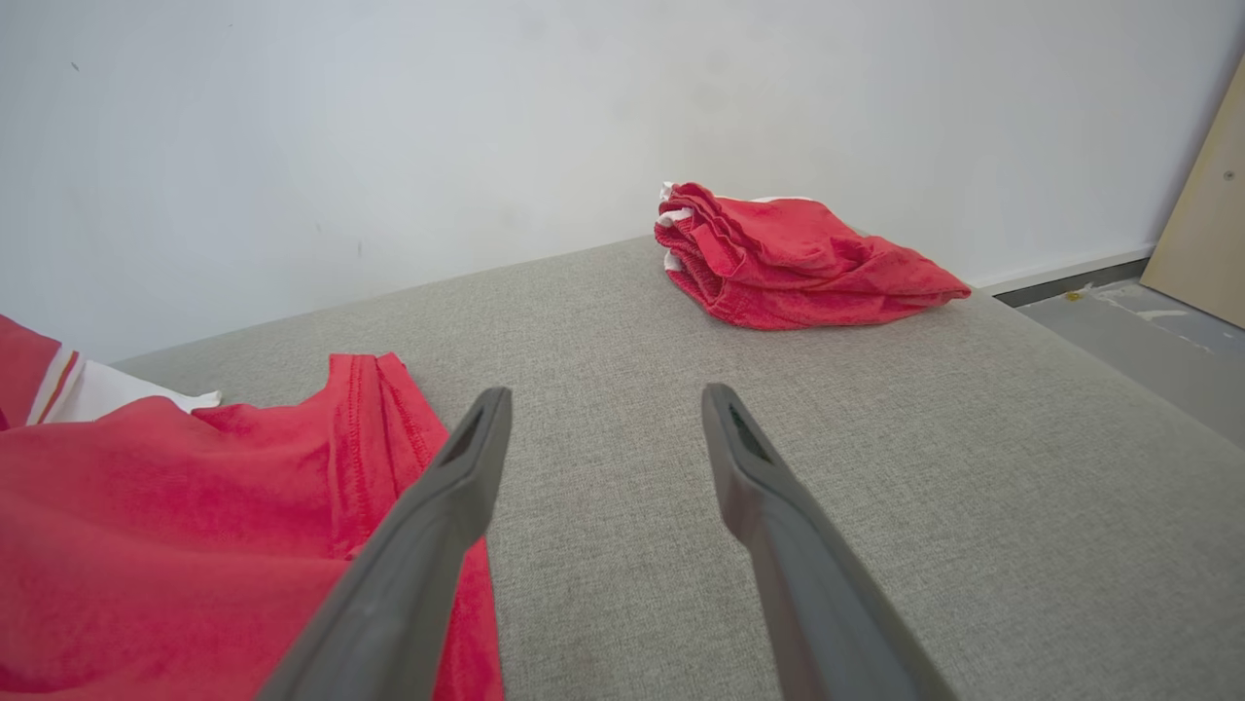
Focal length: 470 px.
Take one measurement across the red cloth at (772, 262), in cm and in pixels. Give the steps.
Actual size ~ 18.7 cm
Opposite edges: (666, 247), (968, 291)
Size in pixels = sqrt((968 - 666)**2 + (291 - 247)**2) = 305 px
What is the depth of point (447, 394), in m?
0.265
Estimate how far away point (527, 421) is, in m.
0.240
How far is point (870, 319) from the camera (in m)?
0.268
